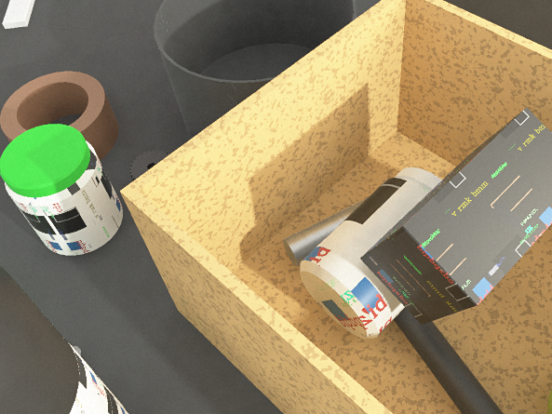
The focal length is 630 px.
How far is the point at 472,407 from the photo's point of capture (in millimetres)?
454

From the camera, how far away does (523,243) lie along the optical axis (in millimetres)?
396

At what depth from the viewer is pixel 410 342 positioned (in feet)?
1.642

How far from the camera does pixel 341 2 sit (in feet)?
2.153

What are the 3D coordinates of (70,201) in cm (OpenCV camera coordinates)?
(-17.7, -0.5, 54.5)

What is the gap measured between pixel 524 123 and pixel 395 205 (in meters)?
0.114

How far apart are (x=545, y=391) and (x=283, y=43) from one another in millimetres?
485

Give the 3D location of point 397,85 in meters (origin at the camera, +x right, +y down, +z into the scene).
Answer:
(0.116, -0.117, 0.603)

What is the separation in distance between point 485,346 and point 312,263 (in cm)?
16.0

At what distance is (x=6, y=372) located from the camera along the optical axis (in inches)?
11.44

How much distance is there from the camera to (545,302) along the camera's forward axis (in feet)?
1.716

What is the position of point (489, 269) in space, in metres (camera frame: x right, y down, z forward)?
(0.132, 0.039, 0.385)

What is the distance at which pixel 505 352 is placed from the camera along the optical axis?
19.72 inches

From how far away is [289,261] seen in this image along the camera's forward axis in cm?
57.4

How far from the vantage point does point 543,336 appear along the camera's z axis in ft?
1.658
